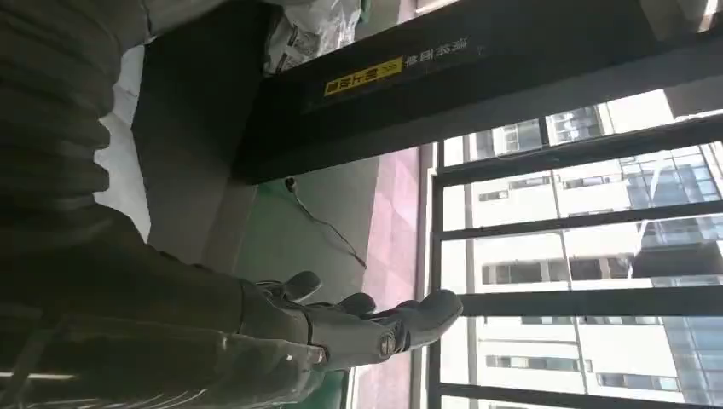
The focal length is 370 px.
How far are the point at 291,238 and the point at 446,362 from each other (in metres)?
2.242

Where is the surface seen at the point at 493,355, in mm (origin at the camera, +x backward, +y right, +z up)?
(-2342, 837, -950)

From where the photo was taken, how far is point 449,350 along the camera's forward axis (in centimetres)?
244.9

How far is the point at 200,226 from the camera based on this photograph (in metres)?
0.363

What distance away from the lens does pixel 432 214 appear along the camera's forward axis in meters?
2.782

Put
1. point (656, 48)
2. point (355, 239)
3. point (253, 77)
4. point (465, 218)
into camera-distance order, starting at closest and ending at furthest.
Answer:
point (656, 48) < point (253, 77) < point (355, 239) < point (465, 218)

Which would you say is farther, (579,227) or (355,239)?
(579,227)

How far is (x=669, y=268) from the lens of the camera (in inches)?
85.08

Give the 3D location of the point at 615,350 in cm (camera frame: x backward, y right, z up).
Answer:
(-208.6, 145.2, -82.2)

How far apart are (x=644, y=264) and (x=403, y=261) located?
1462mm

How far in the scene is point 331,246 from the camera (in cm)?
60.6

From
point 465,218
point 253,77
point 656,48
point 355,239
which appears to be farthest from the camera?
point 465,218

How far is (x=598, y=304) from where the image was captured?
2206 mm

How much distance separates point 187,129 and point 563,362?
2475 mm

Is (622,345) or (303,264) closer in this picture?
(303,264)

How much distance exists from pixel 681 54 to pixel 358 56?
26.2cm

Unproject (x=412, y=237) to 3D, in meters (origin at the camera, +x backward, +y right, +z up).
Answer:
(-2.592, 0.352, -0.212)

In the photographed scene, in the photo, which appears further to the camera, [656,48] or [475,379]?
[475,379]

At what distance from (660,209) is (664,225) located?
105mm

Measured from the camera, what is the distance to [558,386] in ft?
6.951

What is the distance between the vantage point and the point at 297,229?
527 millimetres

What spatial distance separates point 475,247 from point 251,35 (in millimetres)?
2516

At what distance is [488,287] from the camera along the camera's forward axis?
2563 mm
